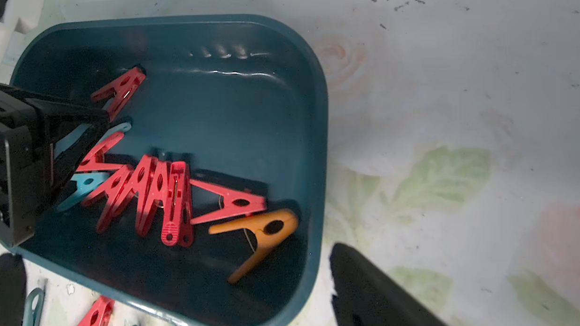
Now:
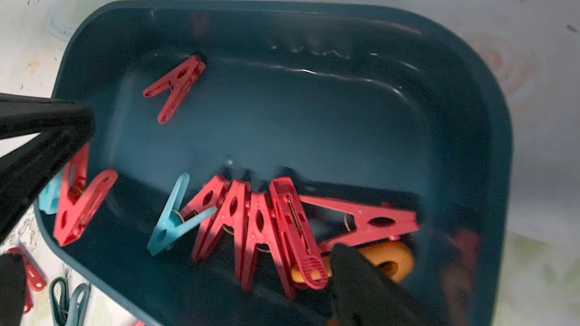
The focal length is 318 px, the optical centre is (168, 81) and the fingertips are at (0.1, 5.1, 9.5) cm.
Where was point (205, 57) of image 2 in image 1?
[144, 68]
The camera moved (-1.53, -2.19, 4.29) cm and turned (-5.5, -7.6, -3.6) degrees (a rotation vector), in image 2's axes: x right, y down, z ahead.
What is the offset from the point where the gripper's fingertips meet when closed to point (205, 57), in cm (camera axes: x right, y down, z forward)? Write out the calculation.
Match in image 1: (144, 68)
Lens distortion: small
With the camera's turn undone = (144, 68) rotated by (5.5, 7.6, 3.6) degrees = (188, 37)
Parallax in y = 37 - 57 = -20 px
Pixels from centre = 37 - 81 = -44 px
Depth = (focal length · move down - pixels from centre · move ahead) / parallax = (318 · (-2.19) - (-44) · 4.29) / (-20) = (-696.42 - (-188.76)) / (-20) = -507.66 / (-20) = 25.4 cm
Right of the camera = (x - centre x) · depth / focal length = (205 - 168) · 25.4 / 318 = 3.0 cm
Down from the camera = (y - centre y) · depth / focal length = (57 - 81) · 25.4 / 318 = -1.9 cm
From the fingertips = (right, down, depth) - fingertips = (3.0, -1.9, 25.4) - (0.1, 5.1, 9.5) = (2.9, -7.0, 15.9) cm
Would the fingertips close on that exact spot? no
